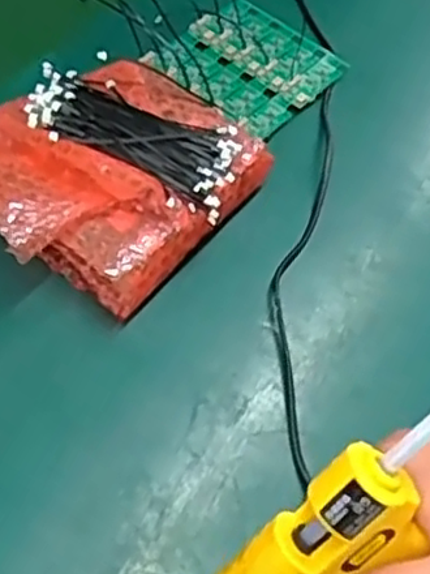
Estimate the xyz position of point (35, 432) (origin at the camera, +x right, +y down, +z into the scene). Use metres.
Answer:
(-0.104, 0.084, 0.469)

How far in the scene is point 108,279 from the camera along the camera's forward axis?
0.494m

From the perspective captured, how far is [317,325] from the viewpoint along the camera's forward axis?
1.741 ft

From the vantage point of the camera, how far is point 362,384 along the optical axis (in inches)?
19.87

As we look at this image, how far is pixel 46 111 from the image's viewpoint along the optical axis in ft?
1.723

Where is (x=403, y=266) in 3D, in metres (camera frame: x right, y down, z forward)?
(0.134, -0.015, 0.574)

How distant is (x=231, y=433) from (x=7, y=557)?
14.1 cm

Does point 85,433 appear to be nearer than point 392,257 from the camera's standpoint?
Yes

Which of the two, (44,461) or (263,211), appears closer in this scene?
(44,461)

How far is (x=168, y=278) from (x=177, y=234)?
0.101ft

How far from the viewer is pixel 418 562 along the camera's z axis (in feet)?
1.094

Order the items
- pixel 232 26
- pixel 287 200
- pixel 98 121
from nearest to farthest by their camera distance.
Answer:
pixel 98 121 → pixel 287 200 → pixel 232 26

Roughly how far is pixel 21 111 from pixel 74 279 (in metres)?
0.123

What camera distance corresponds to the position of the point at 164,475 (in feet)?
1.517

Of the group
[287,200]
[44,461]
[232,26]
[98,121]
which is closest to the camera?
[44,461]

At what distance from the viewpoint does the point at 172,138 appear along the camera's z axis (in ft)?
1.726

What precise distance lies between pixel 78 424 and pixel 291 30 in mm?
386

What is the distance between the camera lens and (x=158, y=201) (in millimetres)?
509

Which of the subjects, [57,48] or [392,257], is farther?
[57,48]

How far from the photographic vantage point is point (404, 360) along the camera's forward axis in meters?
0.526

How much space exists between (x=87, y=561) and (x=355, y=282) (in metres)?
0.251

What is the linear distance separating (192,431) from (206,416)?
1.3 cm

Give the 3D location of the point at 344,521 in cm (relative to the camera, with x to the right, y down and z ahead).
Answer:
(5.1, 9.1, 32.0)
